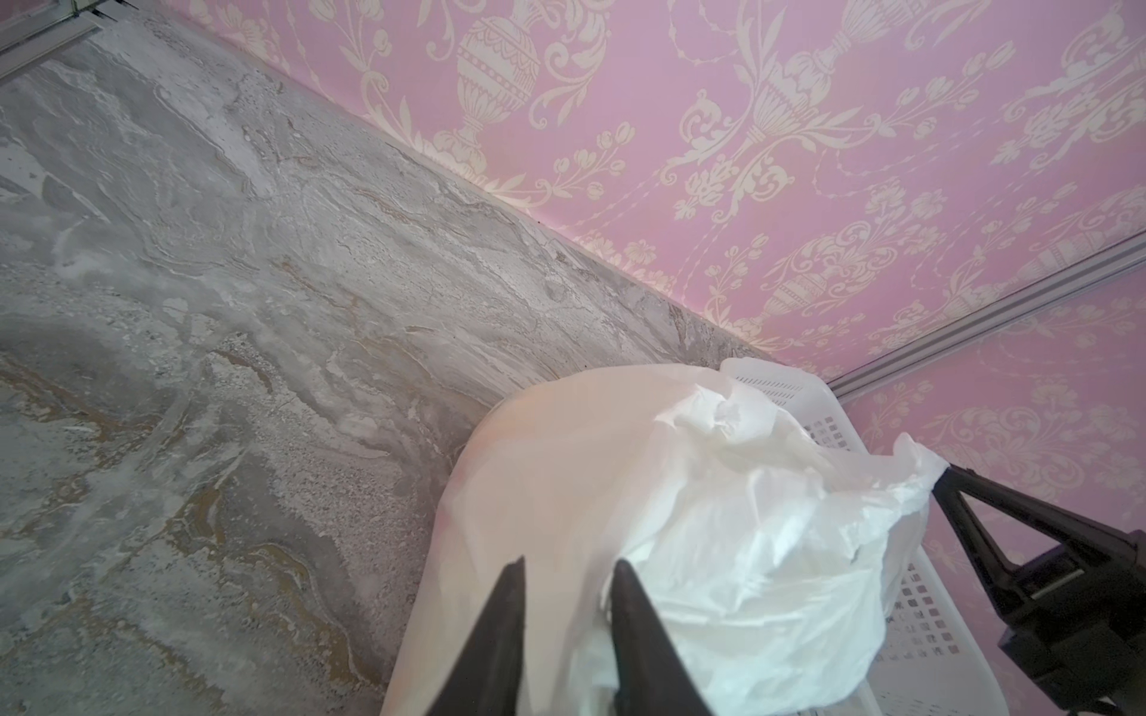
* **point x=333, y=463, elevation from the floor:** 0 centimetres.
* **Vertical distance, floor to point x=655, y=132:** 16 centimetres.
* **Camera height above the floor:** 28 centimetres.
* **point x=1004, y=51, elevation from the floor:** 42 centimetres.
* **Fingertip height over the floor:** 19 centimetres.
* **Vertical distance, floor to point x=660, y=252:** 4 centimetres.
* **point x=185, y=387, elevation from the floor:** 0 centimetres.
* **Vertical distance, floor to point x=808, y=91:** 28 centimetres.
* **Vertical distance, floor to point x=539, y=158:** 6 centimetres.
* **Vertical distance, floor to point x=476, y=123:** 5 centimetres.
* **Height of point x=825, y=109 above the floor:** 28 centimetres.
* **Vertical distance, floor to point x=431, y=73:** 7 centimetres.
